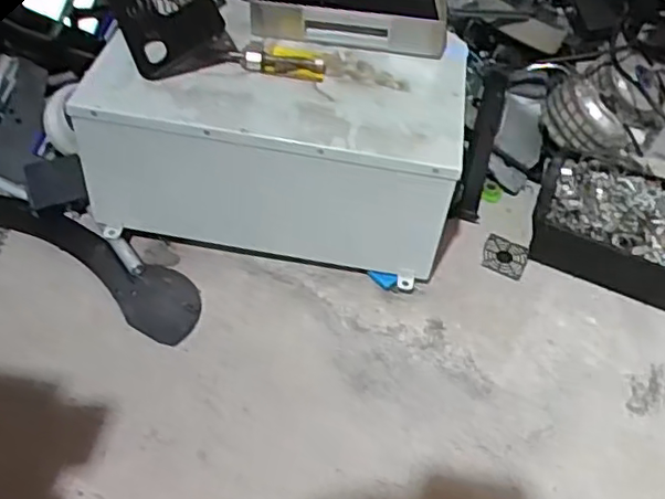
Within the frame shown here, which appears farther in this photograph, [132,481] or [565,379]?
[565,379]

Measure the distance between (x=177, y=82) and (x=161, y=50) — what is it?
0.06 meters

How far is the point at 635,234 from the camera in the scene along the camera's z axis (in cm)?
88.9

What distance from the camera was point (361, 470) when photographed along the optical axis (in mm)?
740

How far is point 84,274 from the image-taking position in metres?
0.90

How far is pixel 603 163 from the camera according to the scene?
978mm

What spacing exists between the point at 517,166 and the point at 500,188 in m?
0.05

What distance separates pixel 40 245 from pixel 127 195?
15.8 cm

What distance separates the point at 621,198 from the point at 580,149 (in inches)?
3.88

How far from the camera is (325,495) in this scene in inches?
28.37

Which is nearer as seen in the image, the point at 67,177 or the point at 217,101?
the point at 217,101

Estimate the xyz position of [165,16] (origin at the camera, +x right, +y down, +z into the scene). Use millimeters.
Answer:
(-208, -291, 874)

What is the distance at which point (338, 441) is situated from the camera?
0.76m

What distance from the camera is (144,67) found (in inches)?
32.85

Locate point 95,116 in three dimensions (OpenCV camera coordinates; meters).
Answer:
(-0.265, -0.149, 0.785)

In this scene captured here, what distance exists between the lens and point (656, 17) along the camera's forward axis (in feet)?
3.79

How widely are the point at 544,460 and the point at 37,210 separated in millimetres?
730

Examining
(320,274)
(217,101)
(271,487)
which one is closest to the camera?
(271,487)

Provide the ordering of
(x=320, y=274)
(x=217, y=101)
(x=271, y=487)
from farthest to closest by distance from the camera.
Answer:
(x=320, y=274) > (x=217, y=101) > (x=271, y=487)

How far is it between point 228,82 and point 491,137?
0.41 meters

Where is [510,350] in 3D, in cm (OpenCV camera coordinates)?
(21.8, 12.3, 85.8)

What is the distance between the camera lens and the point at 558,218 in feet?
2.97

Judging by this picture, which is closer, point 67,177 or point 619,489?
point 619,489
